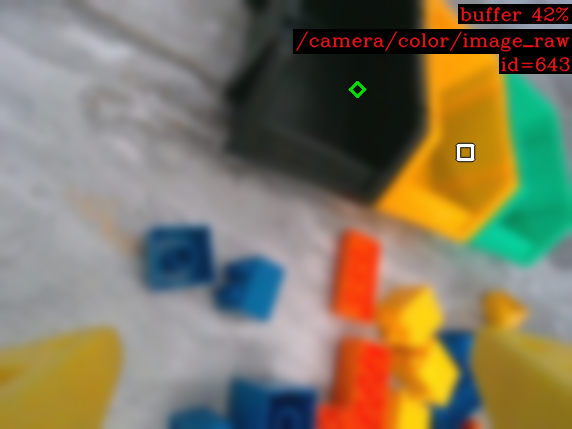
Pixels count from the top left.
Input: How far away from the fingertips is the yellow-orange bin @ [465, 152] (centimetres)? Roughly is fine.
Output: 31 cm.
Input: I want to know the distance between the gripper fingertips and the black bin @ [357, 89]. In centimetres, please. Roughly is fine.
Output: 26 cm.
